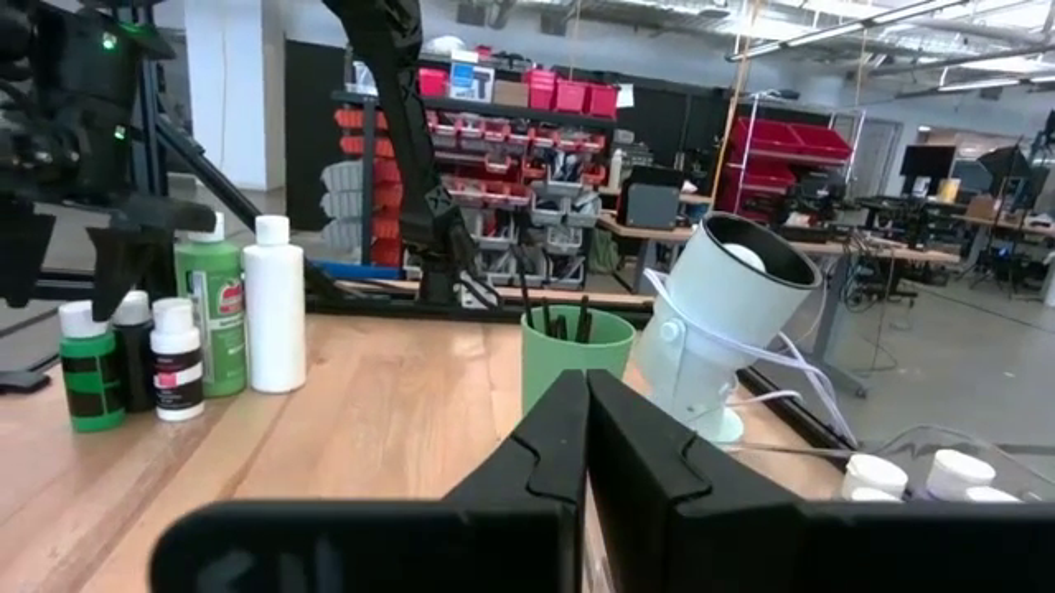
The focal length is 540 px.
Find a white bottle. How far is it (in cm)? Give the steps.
Location: (272, 257)
Endpoints: (271, 216), (278, 392)
Size in pixels = sqrt((278 - 271)^2 + (392 - 216)^2) = 176 px
Real size: about 16.3 cm
Depth = focal length * real size / size in pixels = 540 * 16.3 / 176 = 50.0 cm
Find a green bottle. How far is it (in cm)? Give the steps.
Location: (86, 345)
Endpoints: (81, 302), (98, 431)
Size in pixels = sqrt((98 - 81)^2 + (431 - 302)^2) = 130 px
Real size: about 10.3 cm
Depth = focal length * real size / size in pixels = 540 * 10.3 / 130 = 42.8 cm
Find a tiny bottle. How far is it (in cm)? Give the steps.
Location: (173, 336)
Endpoints: (172, 298), (181, 419)
Size in pixels = sqrt((181 - 172)^2 + (419 - 298)^2) = 121 px
Real size: about 10.2 cm
Depth = focal length * real size / size in pixels = 540 * 10.2 / 121 = 45.5 cm
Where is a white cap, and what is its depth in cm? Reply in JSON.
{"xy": [961, 471], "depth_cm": 29.3}
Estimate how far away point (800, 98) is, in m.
4.763
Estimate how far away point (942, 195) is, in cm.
417.3
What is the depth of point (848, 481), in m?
0.286
